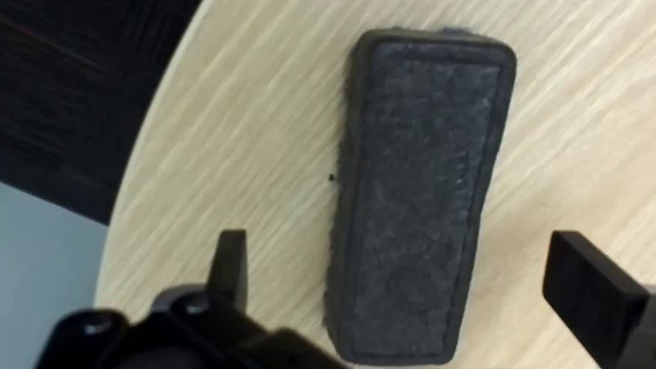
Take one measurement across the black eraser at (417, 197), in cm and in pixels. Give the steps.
Actual span ~ 12.2 cm
Edges: (397, 365), (437, 32)
Apparent span = sqrt((437 - 397)**2 + (365 - 32)**2) = 335 px
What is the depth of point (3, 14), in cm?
84.9
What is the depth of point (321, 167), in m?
0.21
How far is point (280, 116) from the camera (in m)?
0.20
